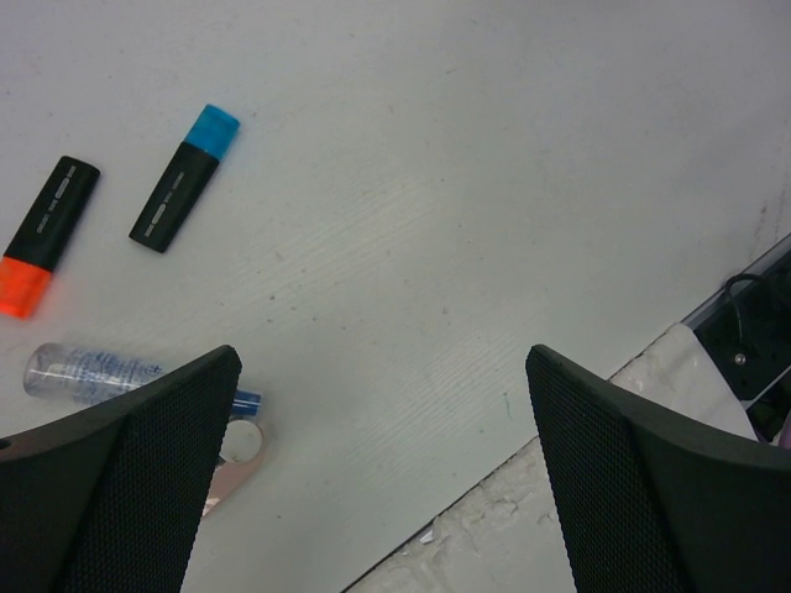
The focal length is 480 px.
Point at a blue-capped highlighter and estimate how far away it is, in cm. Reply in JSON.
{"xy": [202, 151], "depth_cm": 31.6}
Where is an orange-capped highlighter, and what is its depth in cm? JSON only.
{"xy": [37, 247], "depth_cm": 28.7}
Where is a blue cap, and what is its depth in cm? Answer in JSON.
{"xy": [215, 129], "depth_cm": 32.1}
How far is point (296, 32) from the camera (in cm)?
36.1
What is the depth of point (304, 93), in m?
0.355
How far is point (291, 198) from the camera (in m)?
0.341
